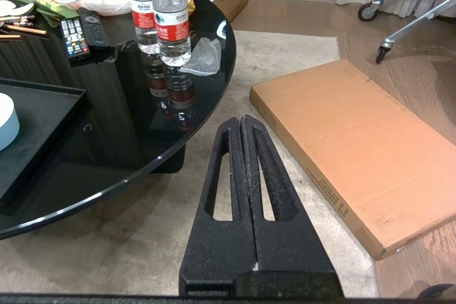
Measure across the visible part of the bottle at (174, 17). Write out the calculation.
Real size ≈ 6.3 cm
Edge pixels: (154, 19), (188, 17)
Apparent size = √((188 - 154)² + (19 - 17)²) = 34 px
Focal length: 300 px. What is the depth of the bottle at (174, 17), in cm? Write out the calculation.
Depth = focal length × real size / apparent size = 300 × 6.3 / 34 = 55.6 cm
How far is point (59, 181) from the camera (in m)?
0.433
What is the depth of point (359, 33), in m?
1.564
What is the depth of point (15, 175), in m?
0.429
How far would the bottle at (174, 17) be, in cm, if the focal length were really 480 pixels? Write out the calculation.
Depth = focal length × real size / apparent size = 480 × 6.3 / 34 = 88.9 cm
